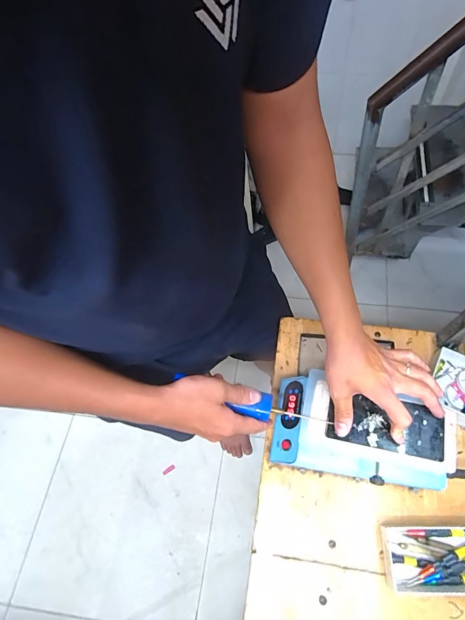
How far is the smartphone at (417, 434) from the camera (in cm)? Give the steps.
Edges: (327, 411), (444, 436)
True span parallel to the image plane ≈ 15.7 cm
Apparent span = √((444 − 327)² + (436 − 411)²) = 120 px
Focal length ≈ 340 px
Distance = focal length × true span / apparent span = 340 × 15.7 / 120 = 44.5 cm
